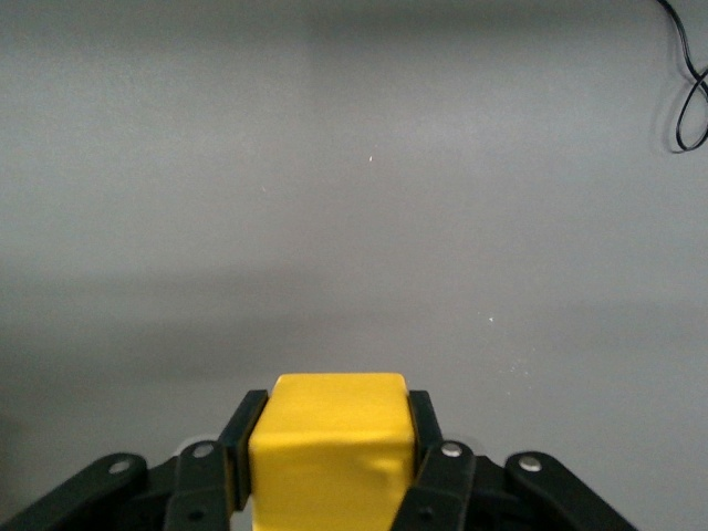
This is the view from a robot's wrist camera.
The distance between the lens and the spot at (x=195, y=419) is 21.3 inches.
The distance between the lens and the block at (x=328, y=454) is 4.7 inches.
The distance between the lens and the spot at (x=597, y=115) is 17.9 inches.
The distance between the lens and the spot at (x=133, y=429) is 21.5 inches.
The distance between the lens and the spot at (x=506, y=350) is 20.4 inches.
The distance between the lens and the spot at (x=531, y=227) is 19.0 inches.
